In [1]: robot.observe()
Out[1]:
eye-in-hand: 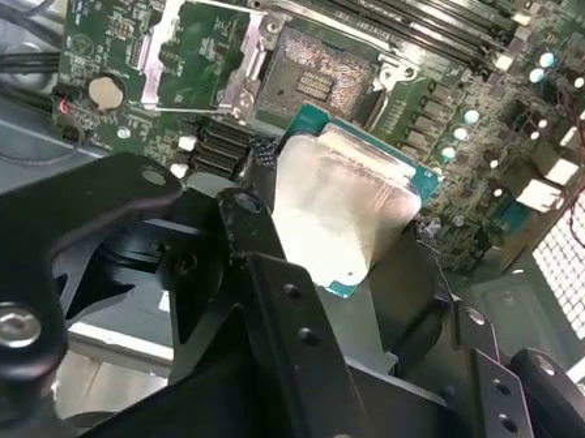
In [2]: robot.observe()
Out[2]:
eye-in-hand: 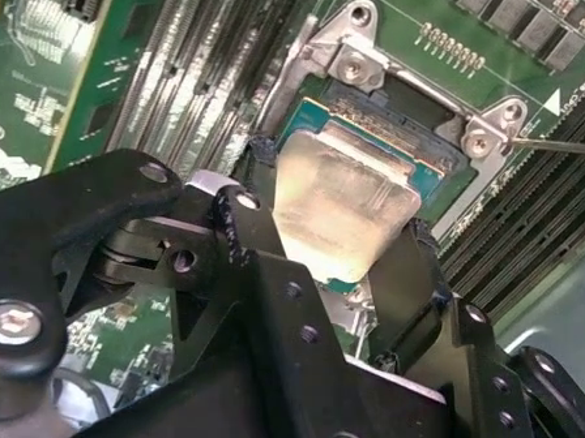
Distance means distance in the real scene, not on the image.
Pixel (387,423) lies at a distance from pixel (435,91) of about 10.5 centimeters.
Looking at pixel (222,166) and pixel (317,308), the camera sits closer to pixel (317,308).
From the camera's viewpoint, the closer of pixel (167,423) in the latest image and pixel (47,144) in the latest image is pixel (167,423) in the latest image.
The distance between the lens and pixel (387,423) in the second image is 7.9 centimeters.
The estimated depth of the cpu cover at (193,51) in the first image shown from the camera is 29.9 centimeters.
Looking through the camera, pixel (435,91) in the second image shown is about 15.3 centimeters away.
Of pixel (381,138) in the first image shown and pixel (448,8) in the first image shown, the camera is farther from pixel (381,138) in the first image shown.
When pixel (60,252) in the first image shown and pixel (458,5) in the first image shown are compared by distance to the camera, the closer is pixel (60,252) in the first image shown.
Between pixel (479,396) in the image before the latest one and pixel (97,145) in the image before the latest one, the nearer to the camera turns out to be pixel (479,396) in the image before the latest one.
